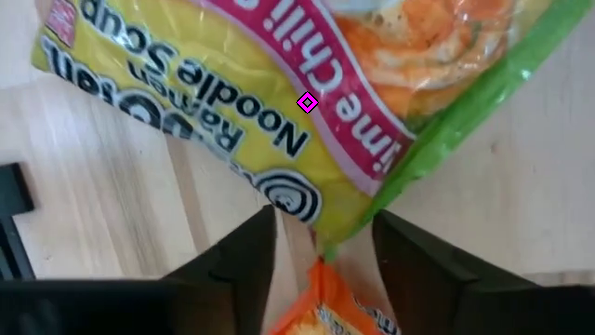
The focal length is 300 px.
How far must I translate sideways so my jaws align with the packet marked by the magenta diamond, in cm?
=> 0.8cm to the left
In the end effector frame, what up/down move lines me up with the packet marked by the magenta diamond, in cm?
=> 4.4cm up
